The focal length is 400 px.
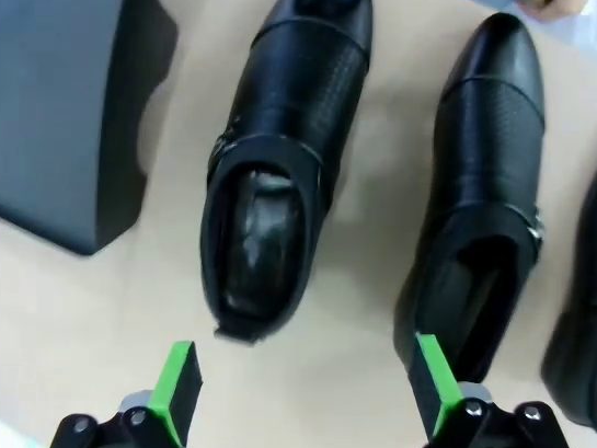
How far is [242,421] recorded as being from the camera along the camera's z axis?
0.343m

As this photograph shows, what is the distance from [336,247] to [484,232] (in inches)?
5.18

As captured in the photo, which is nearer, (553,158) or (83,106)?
(83,106)

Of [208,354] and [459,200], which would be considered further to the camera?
[208,354]

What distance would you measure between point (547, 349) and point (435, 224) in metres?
0.201

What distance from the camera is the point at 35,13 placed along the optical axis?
20.1 centimetres

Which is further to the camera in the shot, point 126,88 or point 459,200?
point 126,88

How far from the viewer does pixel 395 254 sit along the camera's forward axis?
30.4 centimetres

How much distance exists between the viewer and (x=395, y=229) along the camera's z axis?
0.986 feet

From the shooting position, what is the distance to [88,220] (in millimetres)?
253

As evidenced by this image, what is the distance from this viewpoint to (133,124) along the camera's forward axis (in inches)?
10.44

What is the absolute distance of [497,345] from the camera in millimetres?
224

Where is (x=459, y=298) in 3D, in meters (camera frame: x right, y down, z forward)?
(0.096, 0.044, 0.222)

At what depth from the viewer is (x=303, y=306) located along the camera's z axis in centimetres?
31.7

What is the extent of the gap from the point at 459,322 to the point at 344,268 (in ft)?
0.353

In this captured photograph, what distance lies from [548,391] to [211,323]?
32.1cm

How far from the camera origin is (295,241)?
8.45 inches

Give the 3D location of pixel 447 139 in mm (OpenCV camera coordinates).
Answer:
(98, -56, 247)

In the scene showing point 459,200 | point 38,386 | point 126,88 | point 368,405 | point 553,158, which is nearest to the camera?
point 459,200

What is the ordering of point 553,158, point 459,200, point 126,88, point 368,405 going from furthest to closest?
1. point 368,405
2. point 553,158
3. point 126,88
4. point 459,200

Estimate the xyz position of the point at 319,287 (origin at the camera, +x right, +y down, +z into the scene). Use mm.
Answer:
(17, 51, 314)

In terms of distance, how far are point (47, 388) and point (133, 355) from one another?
0.147 metres

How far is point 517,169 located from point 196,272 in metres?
0.253
